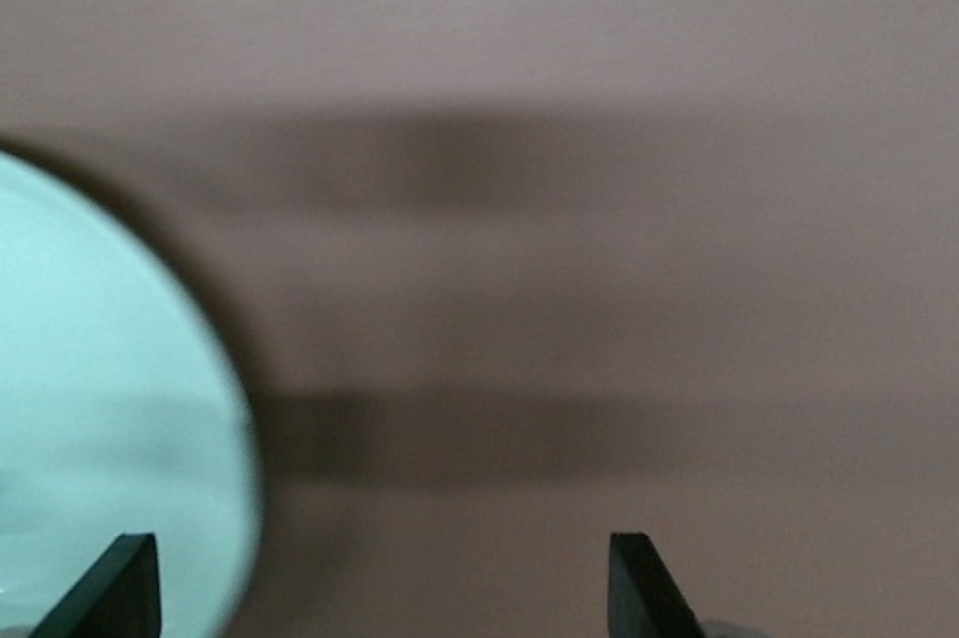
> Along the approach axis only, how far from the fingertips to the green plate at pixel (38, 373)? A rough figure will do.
3 in along the approach axis.
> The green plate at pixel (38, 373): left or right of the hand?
Left for the green plate at pixel (38, 373).
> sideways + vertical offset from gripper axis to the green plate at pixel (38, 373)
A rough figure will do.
Move the gripper 4 in to the left and 1 in up.
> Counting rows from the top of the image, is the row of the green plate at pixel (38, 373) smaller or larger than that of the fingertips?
The row number is smaller for the green plate at pixel (38, 373).
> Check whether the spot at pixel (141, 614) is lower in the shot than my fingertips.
Yes.
